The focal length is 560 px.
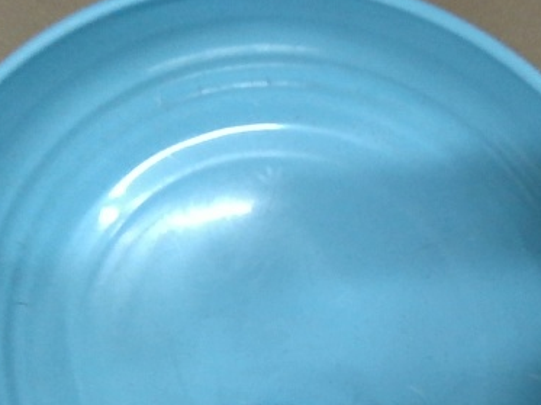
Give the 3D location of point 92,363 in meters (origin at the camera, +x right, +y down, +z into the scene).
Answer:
(-0.051, 0.047, 0.164)

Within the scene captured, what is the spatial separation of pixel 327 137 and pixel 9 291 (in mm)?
98

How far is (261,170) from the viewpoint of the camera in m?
0.153

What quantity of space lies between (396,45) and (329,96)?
0.072ft

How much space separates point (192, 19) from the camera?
5.42 inches

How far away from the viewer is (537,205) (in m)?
0.133

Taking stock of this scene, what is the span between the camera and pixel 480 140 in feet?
0.444

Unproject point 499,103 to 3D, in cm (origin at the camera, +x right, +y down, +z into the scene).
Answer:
(5.3, -2.3, 12.7)

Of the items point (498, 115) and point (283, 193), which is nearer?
point (498, 115)

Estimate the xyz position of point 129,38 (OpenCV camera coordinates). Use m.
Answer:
(-0.032, -0.038, 0.141)

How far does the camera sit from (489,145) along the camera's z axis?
135 millimetres

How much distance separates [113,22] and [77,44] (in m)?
0.010

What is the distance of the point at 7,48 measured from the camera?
6.68 inches

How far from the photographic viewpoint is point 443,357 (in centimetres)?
14.6

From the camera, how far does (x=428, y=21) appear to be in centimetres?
12.1

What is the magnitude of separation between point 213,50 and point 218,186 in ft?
0.114

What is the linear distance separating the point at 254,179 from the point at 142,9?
0.157 feet

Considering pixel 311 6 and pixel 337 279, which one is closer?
pixel 311 6

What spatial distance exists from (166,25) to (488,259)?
9.8 centimetres

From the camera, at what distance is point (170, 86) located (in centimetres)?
15.0

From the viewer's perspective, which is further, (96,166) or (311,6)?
(96,166)
